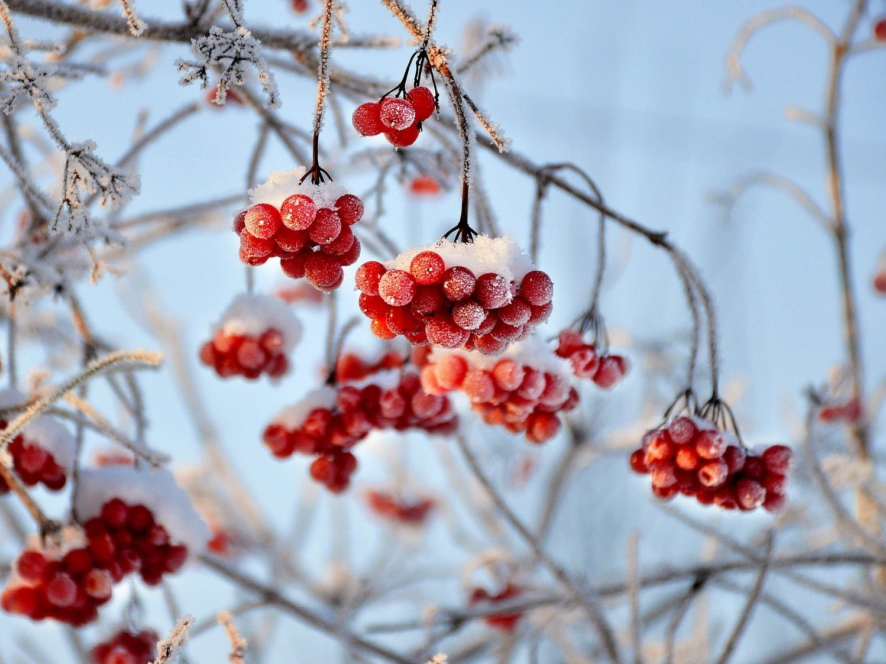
Input: I'm curious how long the snow-capped berry cluster @ (106, 546) is. Round it.
Output: That's around 6 centimeters.
Input: how far away is the snow-capped berry cluster @ (106, 546) from the camera in this shot
Round it.
Output: About 29 centimeters.
